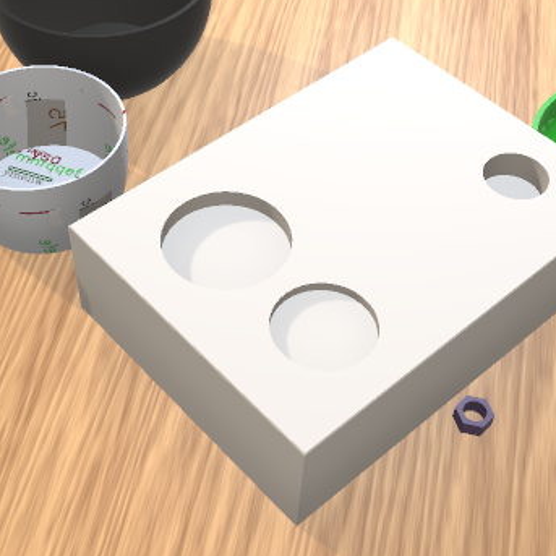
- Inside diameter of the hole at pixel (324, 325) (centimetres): 4
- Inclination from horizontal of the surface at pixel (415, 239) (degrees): 0
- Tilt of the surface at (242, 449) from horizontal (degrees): 90
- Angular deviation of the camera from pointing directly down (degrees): 40
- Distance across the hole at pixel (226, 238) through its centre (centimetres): 5
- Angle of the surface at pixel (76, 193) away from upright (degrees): 1
